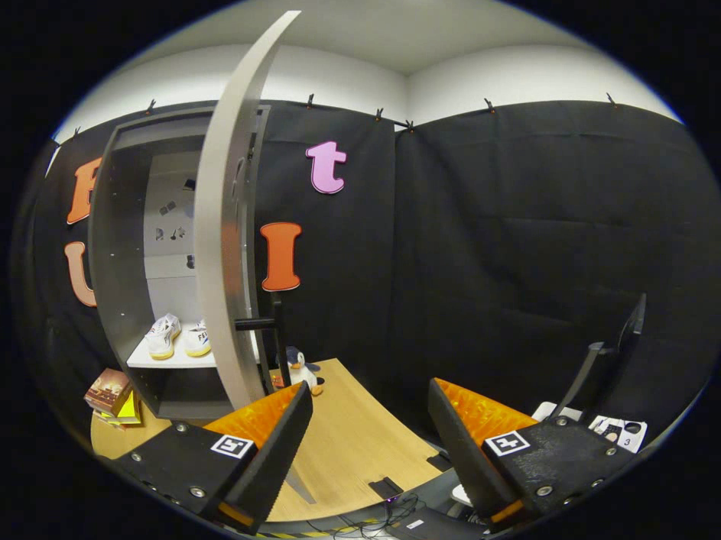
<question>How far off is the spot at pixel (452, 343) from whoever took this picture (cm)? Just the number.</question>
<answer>101.5</answer>
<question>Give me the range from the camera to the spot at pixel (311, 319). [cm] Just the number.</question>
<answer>112.1</answer>
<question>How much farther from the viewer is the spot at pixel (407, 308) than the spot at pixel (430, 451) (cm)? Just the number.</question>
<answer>72.3</answer>
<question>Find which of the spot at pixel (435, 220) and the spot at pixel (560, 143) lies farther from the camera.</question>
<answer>spot at pixel (435, 220)</answer>
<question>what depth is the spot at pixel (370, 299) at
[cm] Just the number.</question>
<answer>124.0</answer>
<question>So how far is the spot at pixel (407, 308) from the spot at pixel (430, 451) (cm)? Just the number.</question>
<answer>80.3</answer>
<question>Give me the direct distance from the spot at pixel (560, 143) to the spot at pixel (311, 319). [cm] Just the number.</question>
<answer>135.3</answer>
